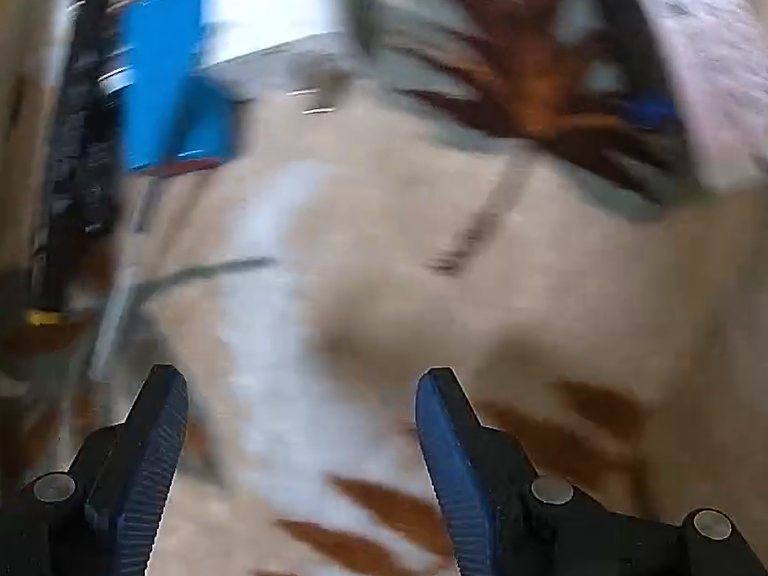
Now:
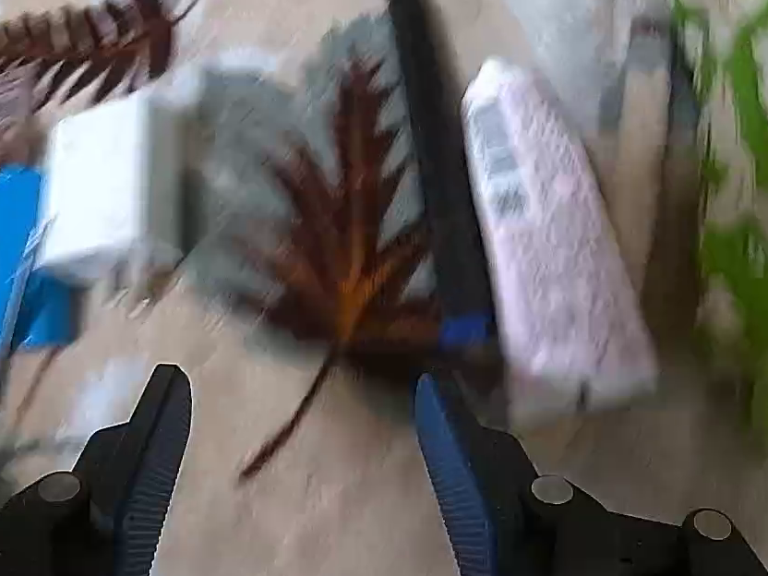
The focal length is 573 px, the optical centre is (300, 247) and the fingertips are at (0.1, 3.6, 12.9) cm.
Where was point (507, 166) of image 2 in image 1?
out of view
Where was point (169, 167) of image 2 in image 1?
out of view
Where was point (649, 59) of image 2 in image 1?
out of view
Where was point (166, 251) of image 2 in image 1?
[345, 56]
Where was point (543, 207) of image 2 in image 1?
[708, 13]
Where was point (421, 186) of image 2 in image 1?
out of view
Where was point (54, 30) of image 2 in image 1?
out of view
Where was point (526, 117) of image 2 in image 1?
out of view
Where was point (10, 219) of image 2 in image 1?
[164, 37]
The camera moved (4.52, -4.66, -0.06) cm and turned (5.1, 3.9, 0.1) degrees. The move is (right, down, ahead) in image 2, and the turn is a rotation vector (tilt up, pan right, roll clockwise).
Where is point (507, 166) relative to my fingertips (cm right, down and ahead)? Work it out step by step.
In image 1: out of view, so can't triangulate
Depth by eye ≈ 14.9 cm
Right of the camera ≈ 5.7 cm
Down from the camera ≈ -2.2 cm
From the fingertips = (right, down, depth) - fingertips = (5.7, -2.2, 14.9) - (0.1, 3.6, 12.9) = (5.6, -5.8, 2.0) cm
Between the fingers? no
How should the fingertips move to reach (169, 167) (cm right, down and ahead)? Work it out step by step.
In image 1: out of view, so can't triangulate
Depth by eye ≈ 18.5 cm
Right of the camera = (x - centre x) × depth / focal length = (169 - 300) × 18.5 / 573 = -4.2 cm
Down from the camera = (y - centre y) × depth / focal length = (167 - 247) × 18.5 / 573 = -2.6 cm
From the fingertips = (right, down, depth) - fingertips = (-4.2, -2.6, 18.5) - (0.1, 3.6, 12.9) = (-4.3, -6.2, 5.6) cm
Between the fingers? no
